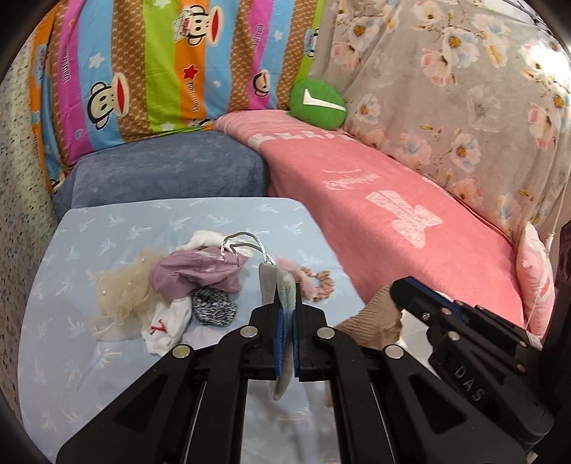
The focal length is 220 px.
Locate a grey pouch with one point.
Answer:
(282, 286)

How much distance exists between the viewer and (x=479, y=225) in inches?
27.07

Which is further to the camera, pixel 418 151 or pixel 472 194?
pixel 418 151

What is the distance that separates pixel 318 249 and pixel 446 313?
363 millimetres

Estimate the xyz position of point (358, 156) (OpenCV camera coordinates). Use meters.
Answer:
(0.291, -0.329, 0.864)

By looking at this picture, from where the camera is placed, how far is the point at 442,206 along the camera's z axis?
71.2 centimetres

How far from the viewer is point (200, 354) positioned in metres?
0.069

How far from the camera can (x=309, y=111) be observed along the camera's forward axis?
1.102m

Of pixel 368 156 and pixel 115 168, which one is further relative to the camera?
pixel 368 156

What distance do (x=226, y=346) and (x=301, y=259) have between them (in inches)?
14.01

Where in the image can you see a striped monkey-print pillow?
(161, 64)

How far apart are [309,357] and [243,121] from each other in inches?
40.43

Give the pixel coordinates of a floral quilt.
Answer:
[463, 100]

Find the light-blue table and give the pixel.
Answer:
(107, 357)

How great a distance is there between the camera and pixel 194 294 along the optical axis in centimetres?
28.5

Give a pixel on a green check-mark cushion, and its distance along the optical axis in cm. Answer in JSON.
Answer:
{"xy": [317, 104], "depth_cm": 108.3}

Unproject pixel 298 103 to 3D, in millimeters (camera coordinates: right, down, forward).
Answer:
(48, -742, 1096)

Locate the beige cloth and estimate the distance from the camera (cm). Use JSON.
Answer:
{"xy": [370, 314], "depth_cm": 15.3}

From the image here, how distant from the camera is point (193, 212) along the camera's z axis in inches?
17.78

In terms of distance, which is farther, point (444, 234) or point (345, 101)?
point (345, 101)

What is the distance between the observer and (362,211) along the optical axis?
538 mm

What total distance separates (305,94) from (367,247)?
3.248 feet

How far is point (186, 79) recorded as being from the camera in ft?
2.156
